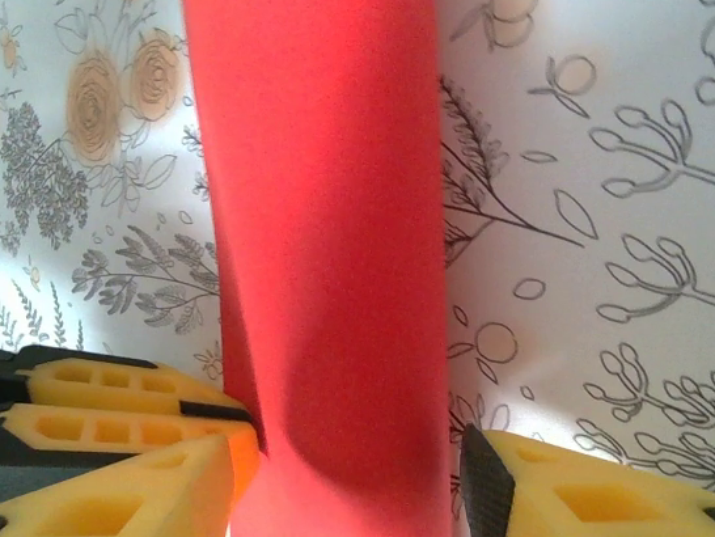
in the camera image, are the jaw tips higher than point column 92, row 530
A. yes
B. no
A.
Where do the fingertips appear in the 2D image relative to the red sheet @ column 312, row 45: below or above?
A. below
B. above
A.
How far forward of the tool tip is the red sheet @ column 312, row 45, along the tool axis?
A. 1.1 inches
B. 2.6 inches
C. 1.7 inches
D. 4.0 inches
C.
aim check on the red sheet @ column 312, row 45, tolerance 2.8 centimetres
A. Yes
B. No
B.
